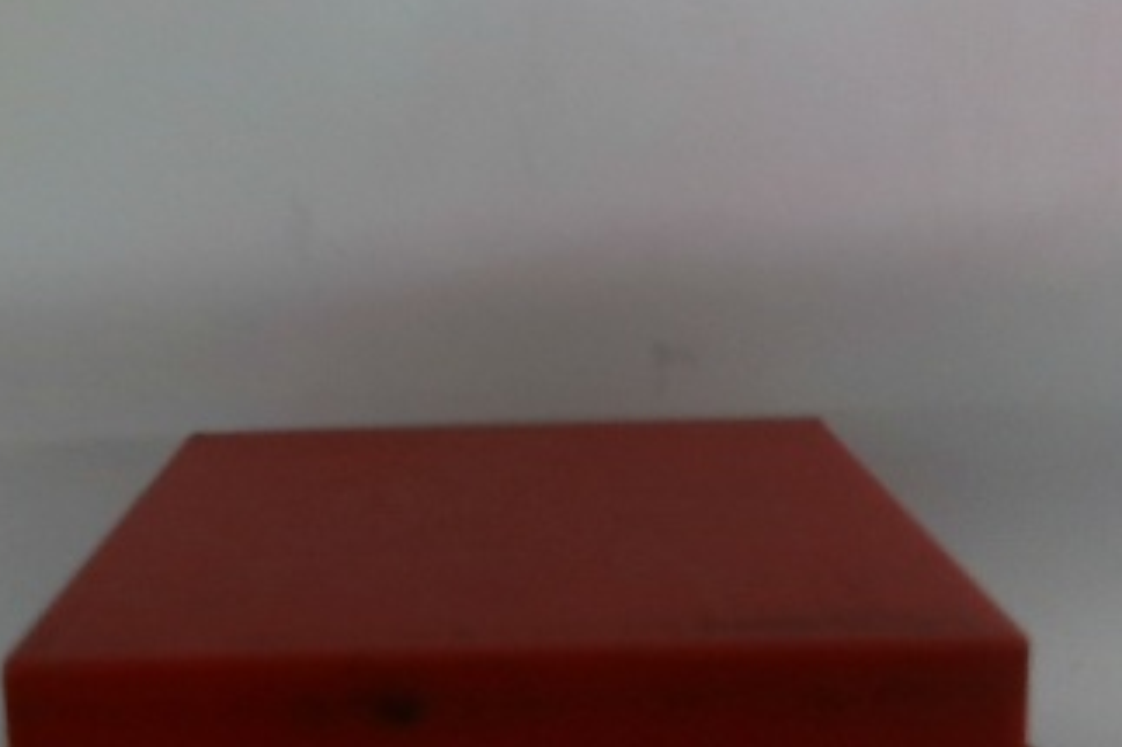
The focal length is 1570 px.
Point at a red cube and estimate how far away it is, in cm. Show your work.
Location: (515, 738)
Edges: (8, 708), (1026, 708)
Size in pixels = 1026 − 8 = 1018 px
True size ≈ 5.2 cm
Depth = focal length × true size ÷ size in pixels = 1570 × 5.2 ÷ 1018 = 8.0 cm
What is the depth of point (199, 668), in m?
0.077
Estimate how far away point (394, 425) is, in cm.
12.3
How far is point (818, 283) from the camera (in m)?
0.120
